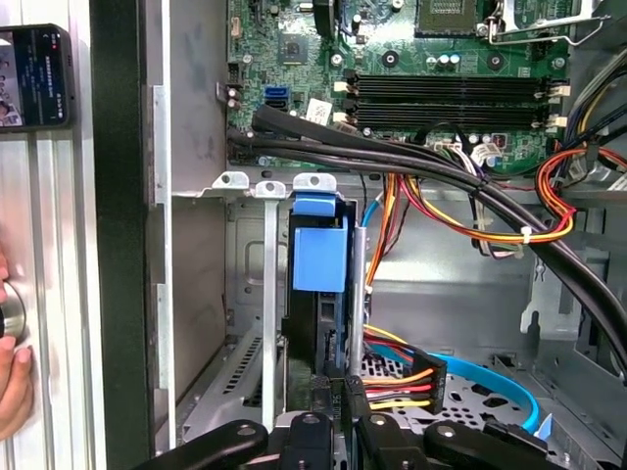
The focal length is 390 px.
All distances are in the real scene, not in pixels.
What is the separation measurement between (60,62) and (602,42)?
1.317 feet

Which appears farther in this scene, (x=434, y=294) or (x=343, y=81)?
(x=434, y=294)

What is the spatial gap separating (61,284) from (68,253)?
0.029 metres

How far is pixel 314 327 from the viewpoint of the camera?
16.6cm

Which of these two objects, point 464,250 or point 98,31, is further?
point 464,250

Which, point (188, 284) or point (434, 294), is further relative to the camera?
point (434, 294)

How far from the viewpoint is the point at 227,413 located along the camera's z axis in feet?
0.647

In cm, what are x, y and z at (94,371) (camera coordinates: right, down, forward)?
(-19.7, 11.9, 34.4)

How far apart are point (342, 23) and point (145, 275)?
0.231m

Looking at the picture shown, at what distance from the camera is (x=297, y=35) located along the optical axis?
11.14 inches

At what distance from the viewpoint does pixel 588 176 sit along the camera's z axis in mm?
262

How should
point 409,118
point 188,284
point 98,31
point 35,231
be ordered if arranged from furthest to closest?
point 35,231 > point 409,118 > point 188,284 > point 98,31

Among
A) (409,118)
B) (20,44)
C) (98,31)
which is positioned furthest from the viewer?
(20,44)

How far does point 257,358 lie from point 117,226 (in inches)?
6.04

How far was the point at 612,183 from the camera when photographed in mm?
248

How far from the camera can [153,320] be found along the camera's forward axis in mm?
154

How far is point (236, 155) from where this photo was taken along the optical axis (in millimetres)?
290

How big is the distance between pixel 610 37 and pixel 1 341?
0.524 m

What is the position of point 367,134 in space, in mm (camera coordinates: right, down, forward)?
(39, -76, 281)

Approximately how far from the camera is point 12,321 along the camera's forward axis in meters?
0.341

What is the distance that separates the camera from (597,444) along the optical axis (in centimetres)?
21.1

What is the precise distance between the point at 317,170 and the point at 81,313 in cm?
24.3

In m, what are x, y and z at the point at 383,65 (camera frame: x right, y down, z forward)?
(0.051, -0.127, 0.281)
